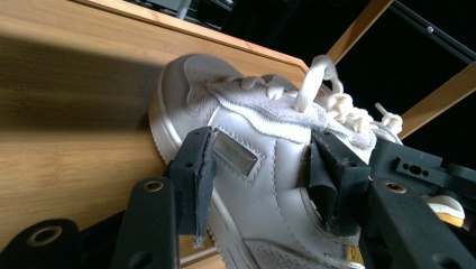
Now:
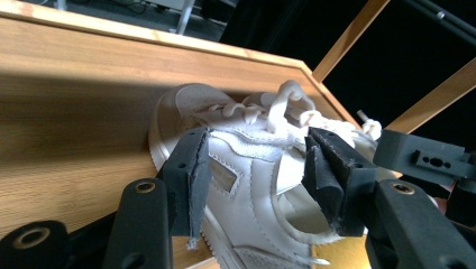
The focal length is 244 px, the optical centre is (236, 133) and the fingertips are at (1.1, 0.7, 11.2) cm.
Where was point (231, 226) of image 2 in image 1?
[244, 216]
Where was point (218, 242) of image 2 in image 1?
[224, 232]
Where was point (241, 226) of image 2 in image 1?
[259, 217]
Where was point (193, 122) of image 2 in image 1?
[205, 94]
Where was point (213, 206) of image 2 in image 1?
[224, 191]
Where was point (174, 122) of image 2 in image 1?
[182, 94]
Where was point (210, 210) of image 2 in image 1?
[219, 195]
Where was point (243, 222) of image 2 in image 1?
[261, 212]
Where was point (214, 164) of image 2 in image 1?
[230, 142]
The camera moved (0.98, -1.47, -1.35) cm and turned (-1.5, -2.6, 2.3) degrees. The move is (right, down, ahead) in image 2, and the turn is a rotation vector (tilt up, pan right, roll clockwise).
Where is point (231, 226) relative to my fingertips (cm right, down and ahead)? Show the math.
Match in image 1: (244, 216)
Lens distortion: small
Without the rotation = (244, 216) rotated by (1.5, 2.6, -2.3) degrees = (258, 209)
Shift in x = 258 - 231 = 27 px
Pixels from centre = 258 - 236 = 22 px
Depth = (focal length * move right - pixels from centre * move ahead) / shift = (244 * 0.98 - 22 * (-1.35)) / 27 = (239.12 - (-29.7)) / 27 = 268.82 / 27 = 10.0 cm
Right of the camera = (x - centre x) * depth / focal length = (231 - 236) * 10.0 / 244 = -0.2 cm
Down from the camera = (y - centre y) * depth / focal length = (226 - 133) * 10.0 / 244 = 3.8 cm
From the fingertips = (right, down, depth) - fingertips = (-0.2, 3.8, 10.0) - (1.1, 0.7, 11.2) = (-1.3, 3.1, -1.2) cm
Between the fingers? no
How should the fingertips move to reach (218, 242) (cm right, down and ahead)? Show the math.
Match in image 1: (224, 232)
Lens distortion: small
Without the rotation = (224, 232) rotated by (1.5, 2.6, -2.3) degrees = (239, 225)
Shift in x = 239 - 218 = 21 px
Pixels from centre = 239 - 236 = 3 px
Depth = (focal length * move right - pixels from centre * move ahead) / shift = (244 * 0.98 - 3 * (-1.35)) / 21 = (239.12 - (-4.05)) / 21 = 243.17 / 21 = 11.6 cm
Right of the camera = (x - centre x) * depth / focal length = (218 - 236) * 11.6 / 244 = -0.9 cm
Down from the camera = (y - centre y) * depth / focal length = (242 - 133) * 11.6 / 244 = 5.2 cm
From the fingertips = (right, down, depth) - fingertips = (-0.9, 5.2, 11.6) - (1.1, 0.7, 11.2) = (-2.0, 4.5, 0.4) cm
Between the fingers? no
